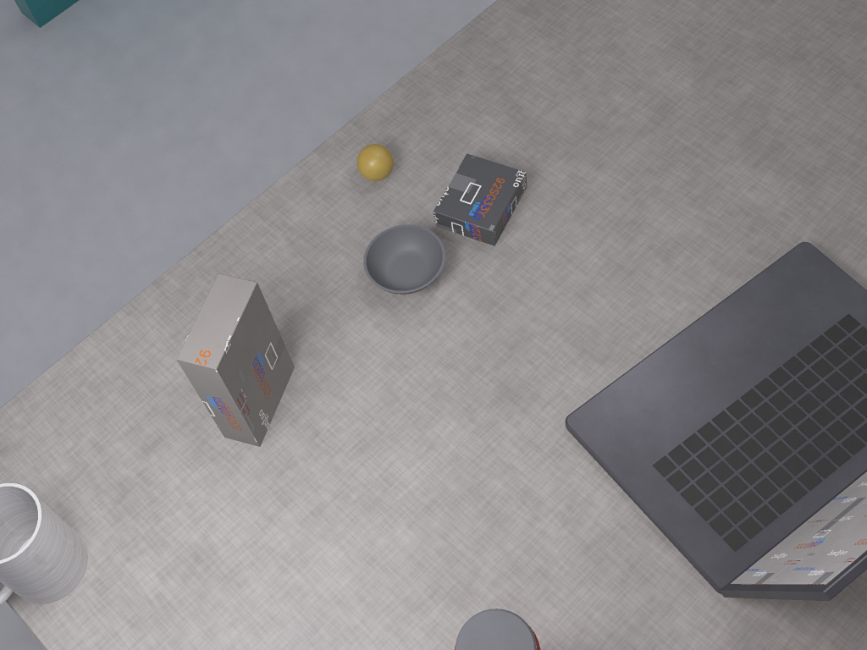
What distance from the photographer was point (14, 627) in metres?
1.83

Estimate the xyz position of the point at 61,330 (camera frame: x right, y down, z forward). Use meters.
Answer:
(-0.684, 0.010, 2.113)

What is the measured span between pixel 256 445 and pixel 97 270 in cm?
112.3

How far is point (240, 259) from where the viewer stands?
1.30 m

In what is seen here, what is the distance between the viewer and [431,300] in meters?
1.24

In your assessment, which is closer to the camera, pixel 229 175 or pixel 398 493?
pixel 398 493

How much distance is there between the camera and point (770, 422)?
43.92 inches

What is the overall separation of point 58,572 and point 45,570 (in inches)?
0.85

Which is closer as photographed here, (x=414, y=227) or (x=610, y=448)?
(x=610, y=448)

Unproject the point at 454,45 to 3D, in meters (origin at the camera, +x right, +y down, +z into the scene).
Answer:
(0.026, -0.348, 1.431)

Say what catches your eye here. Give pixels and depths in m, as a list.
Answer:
- bowl (404,259): 1.269 m
- box (237,360): 1.072 m

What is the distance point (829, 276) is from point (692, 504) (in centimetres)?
29.7

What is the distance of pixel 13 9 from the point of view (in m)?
2.57

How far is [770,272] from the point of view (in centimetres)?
120.2

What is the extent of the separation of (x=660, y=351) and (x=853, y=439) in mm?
202

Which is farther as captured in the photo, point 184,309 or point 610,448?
point 184,309

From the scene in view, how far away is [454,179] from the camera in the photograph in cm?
128.7

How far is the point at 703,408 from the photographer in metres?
1.13
